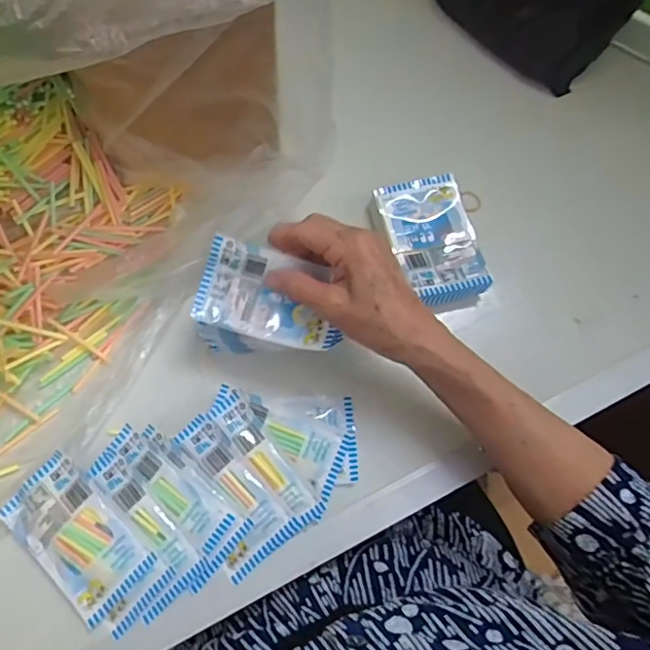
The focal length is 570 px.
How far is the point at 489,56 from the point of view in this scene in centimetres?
58.2

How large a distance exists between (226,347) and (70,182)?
0.193 meters

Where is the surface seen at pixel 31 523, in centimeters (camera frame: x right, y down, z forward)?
(-20.7, 14.0, 39.4)

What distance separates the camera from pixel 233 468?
1.353 feet

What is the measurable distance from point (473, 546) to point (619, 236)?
39.0 cm

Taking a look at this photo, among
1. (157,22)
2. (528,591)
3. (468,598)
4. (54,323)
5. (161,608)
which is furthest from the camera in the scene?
(528,591)

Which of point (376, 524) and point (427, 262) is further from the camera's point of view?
point (427, 262)

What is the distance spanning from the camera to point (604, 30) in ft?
1.714

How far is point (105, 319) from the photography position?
17.99 inches

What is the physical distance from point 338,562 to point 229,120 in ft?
1.130

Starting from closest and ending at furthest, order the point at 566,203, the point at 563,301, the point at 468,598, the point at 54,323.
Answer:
the point at 468,598 < the point at 54,323 < the point at 566,203 < the point at 563,301

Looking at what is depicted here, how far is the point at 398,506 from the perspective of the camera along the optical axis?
1.383ft

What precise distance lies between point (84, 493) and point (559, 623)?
30.5cm

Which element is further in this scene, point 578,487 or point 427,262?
point 427,262

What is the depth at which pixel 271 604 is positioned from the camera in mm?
442

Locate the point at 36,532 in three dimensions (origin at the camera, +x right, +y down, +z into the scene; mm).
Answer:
(-203, 146, 392)

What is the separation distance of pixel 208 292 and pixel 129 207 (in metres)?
0.134

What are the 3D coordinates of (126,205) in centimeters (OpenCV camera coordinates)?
(-17.0, -10.2, 47.3)

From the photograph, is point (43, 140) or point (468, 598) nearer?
point (468, 598)

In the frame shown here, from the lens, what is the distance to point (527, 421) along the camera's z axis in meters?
0.378

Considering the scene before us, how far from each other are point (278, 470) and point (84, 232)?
0.827 ft

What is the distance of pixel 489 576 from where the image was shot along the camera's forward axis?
0.475 m

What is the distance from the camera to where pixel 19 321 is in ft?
1.420
